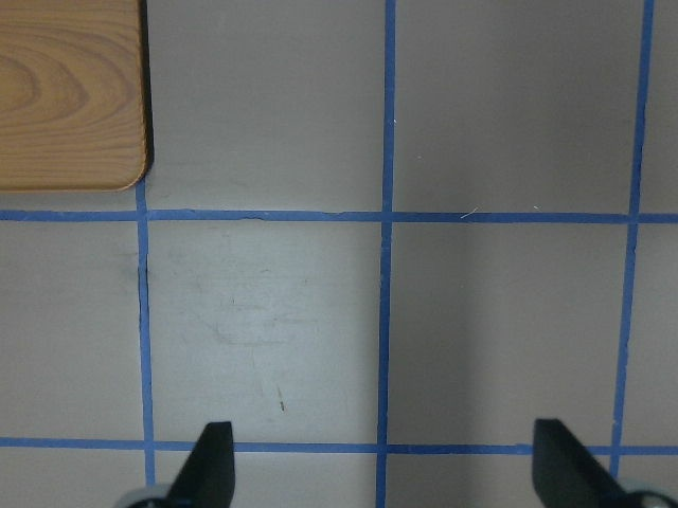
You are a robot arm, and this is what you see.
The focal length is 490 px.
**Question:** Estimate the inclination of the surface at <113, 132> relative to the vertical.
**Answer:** 89°

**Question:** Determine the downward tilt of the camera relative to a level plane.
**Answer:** 84°

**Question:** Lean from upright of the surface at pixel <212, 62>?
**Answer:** 90°

